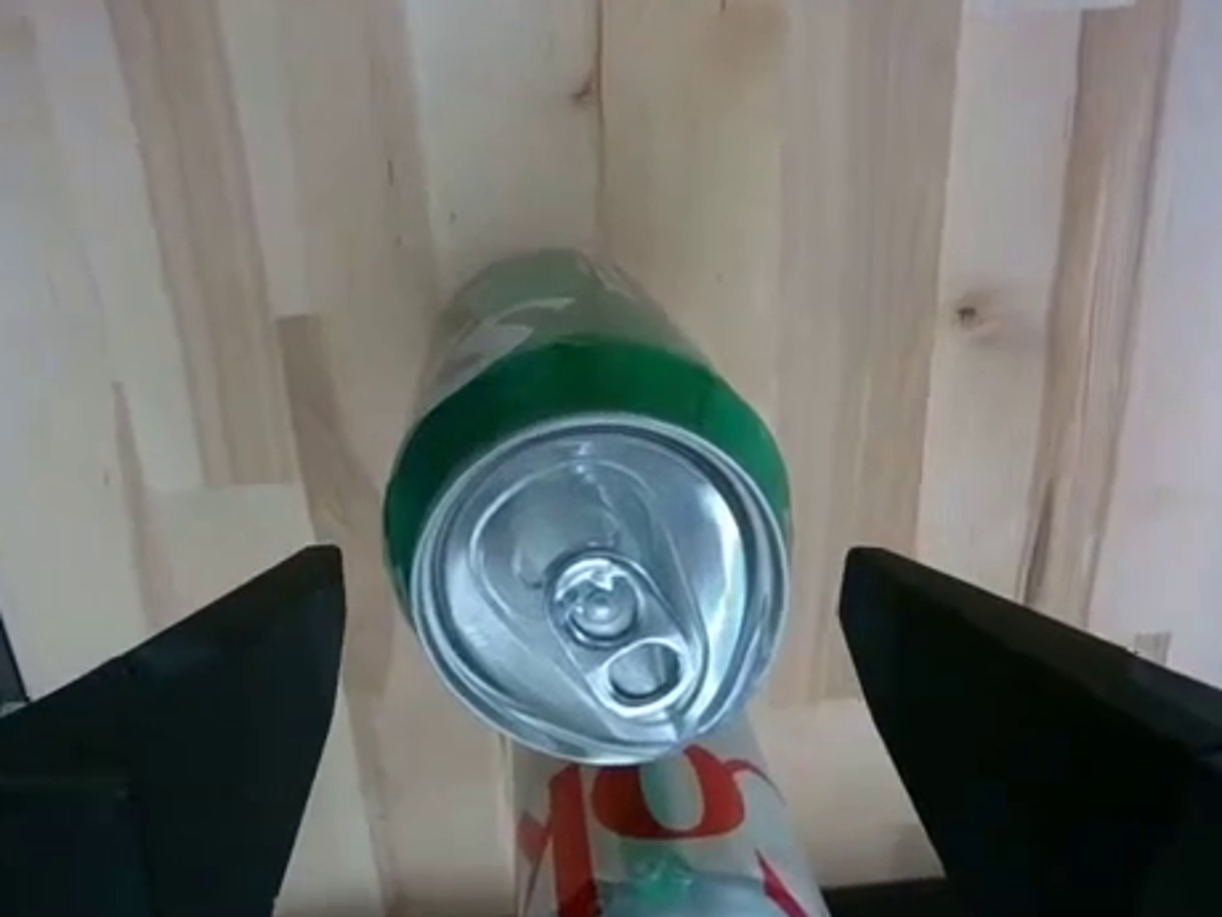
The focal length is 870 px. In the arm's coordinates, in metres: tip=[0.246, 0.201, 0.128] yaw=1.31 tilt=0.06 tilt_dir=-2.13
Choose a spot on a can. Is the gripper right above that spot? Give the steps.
Can: at (588, 477)
Spot straight below the gripper: (615, 560)
Offset right in the picture ≈ -0.004 m
Offset up in the picture ≈ 0.011 m
Picture right, in the arm's axes = (cos(yaw), sin(yaw)) = (cos(1.31), sin(1.31)) = (0.258, 0.966)
Picture up, in the arm's axes = (-sin(yaw), cos(yaw)) = (-0.966, 0.258)
Move = offset right × picture right + offset up × picture up = -0.004 × (0.258, 0.966) + 0.011 × (-0.966, 0.258) = (-0.012, -0.001) m
Goal = tip + move = (0.246, 0.201) + (-0.012, -0.001) = (0.234, 0.200) m
Distance to move = √((-0.012)² + (-0.001)²) = 0.012 m
Lined up (within 0.02 m)? 0.012 < 0.02, so yes
